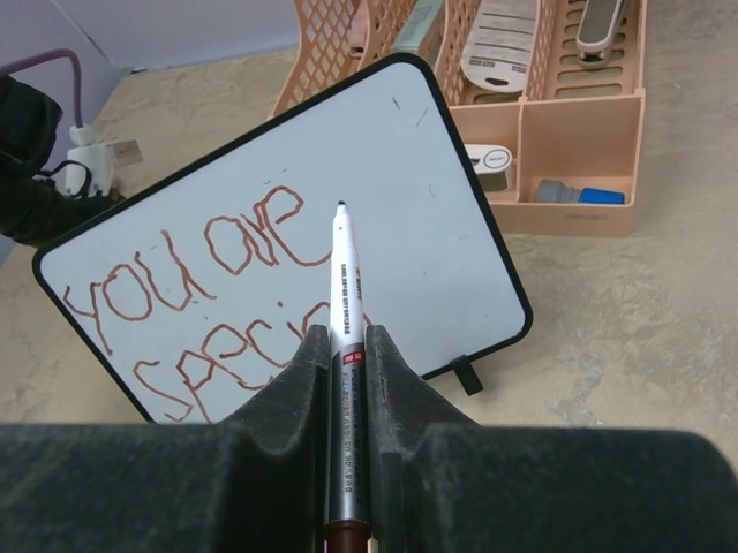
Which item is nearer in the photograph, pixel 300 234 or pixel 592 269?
pixel 300 234

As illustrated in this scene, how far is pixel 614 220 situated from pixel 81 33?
2.841 ft

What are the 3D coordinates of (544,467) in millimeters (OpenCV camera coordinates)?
(12, 13, 33)

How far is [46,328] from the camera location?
0.588m

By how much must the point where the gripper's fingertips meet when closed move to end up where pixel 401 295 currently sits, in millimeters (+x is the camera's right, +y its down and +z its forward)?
(28, -5, 196)

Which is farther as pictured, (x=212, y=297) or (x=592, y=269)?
(x=592, y=269)

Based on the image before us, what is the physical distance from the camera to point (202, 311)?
349mm

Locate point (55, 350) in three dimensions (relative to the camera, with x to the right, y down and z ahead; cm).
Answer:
(-36.2, 8.6, 56.3)

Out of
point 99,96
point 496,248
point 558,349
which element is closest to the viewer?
point 496,248

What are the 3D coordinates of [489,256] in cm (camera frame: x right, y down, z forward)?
(8.0, -1.3, 33.6)

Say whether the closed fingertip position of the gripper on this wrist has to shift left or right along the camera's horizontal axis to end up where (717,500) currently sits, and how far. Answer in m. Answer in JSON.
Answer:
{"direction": "right", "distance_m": 0.029}

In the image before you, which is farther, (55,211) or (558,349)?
(55,211)

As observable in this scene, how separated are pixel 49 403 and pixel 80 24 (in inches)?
24.64

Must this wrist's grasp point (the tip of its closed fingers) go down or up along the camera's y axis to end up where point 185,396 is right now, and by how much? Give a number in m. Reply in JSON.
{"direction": "down", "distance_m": 0.074}

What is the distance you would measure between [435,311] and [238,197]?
153 millimetres

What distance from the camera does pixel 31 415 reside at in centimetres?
52.4

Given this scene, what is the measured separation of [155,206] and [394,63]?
17.5 centimetres

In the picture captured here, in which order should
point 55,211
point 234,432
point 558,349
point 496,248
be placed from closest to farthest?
point 234,432, point 496,248, point 558,349, point 55,211

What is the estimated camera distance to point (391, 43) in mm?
535

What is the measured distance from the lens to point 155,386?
37.1cm

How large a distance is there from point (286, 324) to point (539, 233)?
0.738 ft

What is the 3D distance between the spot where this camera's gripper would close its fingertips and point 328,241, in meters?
0.187

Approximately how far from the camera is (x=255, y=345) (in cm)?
35.9

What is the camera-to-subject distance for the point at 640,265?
0.385 m

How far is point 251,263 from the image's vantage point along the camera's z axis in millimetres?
336

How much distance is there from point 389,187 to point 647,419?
0.229 metres

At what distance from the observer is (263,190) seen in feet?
1.045
